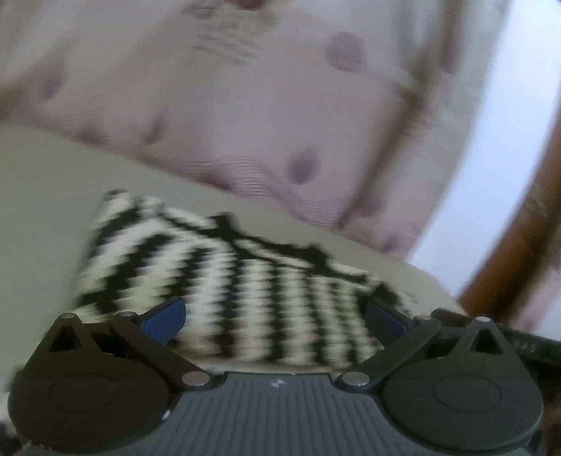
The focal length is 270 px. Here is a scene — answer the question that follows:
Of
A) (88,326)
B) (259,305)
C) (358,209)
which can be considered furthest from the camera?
(358,209)

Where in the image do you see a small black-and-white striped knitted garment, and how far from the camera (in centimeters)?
(214, 276), 25.9 centimeters

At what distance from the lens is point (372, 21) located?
362 mm

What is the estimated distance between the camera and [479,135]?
531mm

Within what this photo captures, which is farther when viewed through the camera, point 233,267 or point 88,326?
point 233,267

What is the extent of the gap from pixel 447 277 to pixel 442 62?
67.0 centimetres

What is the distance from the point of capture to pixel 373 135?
0.485 meters

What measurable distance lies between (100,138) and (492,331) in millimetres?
547

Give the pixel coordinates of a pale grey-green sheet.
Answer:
[35,209]

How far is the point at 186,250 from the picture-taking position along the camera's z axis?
27.5 centimetres

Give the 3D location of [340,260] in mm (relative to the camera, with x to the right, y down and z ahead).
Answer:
(104, 56, 457)

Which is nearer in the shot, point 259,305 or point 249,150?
point 259,305

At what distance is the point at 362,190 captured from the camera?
54.0 cm

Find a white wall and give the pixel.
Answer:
(500, 155)

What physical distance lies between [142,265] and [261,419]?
21.3 centimetres

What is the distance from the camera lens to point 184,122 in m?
0.397

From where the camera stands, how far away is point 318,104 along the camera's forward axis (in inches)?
17.27

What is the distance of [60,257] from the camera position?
17.1 centimetres

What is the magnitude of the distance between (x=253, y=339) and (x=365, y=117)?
17.19 inches

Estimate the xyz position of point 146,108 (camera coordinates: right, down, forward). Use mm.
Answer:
(-220, -200, 377)
